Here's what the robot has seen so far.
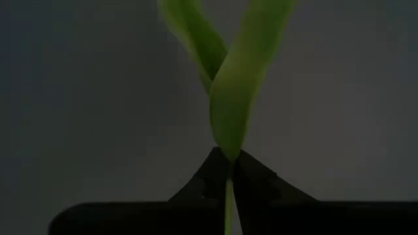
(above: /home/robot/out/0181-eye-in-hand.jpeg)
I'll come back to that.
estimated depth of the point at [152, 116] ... 0.132 meters
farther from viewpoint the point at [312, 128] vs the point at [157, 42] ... the point at [312, 128]
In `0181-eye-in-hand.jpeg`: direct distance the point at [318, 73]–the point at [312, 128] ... 0.046 meters
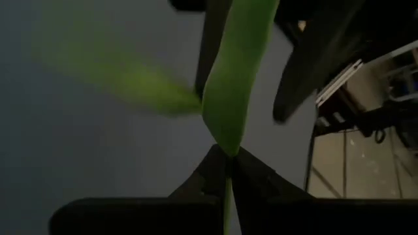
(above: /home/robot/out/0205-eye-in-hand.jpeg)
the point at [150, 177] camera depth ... 0.232 meters
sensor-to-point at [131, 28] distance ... 0.279 meters
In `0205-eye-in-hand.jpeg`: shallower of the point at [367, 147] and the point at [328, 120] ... the point at [328, 120]
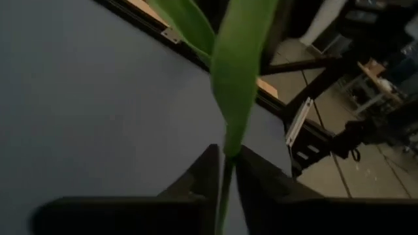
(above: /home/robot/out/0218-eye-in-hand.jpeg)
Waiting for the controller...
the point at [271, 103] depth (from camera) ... 0.680 meters
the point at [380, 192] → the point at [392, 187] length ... 0.531 meters
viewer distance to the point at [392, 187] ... 3.108 meters
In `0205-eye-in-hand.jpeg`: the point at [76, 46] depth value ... 0.229 meters
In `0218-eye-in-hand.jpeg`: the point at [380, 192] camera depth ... 2.801 meters
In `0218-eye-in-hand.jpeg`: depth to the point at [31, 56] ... 0.344 meters
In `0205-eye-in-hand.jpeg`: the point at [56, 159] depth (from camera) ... 0.186 meters
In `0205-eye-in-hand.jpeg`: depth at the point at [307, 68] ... 0.087 meters
